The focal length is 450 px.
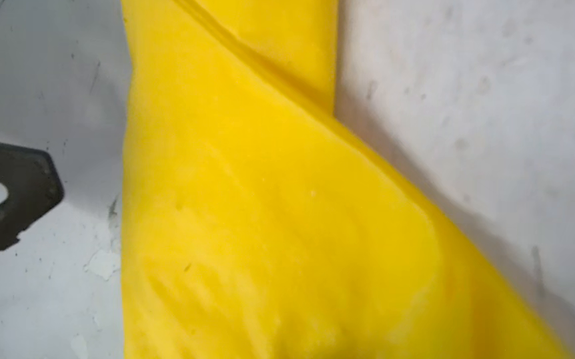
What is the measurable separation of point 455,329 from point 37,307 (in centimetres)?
21.7

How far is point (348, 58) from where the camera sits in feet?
0.28

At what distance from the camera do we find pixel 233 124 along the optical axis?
0.09 m

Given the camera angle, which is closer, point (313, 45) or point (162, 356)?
point (313, 45)

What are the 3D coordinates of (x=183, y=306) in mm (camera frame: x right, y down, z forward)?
(-23, 26, 100)

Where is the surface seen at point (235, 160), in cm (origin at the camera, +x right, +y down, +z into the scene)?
(-1.0, -0.4, 8.7)

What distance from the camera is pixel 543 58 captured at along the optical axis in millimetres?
63

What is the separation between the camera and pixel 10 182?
0.13m

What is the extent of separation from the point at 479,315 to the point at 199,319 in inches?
2.26

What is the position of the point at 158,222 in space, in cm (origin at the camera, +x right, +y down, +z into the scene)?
(-2.9, 0.9, 10.1)

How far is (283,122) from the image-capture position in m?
0.08

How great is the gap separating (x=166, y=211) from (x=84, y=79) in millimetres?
97

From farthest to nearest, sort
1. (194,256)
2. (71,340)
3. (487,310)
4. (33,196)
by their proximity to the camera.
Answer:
(71,340)
(33,196)
(194,256)
(487,310)

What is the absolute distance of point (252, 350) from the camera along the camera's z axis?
0.09 metres

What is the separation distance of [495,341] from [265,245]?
4.1 centimetres

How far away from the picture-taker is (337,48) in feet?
0.28

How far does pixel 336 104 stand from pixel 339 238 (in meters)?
0.03

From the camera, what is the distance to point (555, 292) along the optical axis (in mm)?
65

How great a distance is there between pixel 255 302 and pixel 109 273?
0.309 ft

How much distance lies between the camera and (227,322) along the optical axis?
0.10 m

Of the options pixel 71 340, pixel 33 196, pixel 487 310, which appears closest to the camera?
pixel 487 310

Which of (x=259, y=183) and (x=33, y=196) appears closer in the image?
(x=259, y=183)

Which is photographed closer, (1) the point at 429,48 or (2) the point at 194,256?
(1) the point at 429,48
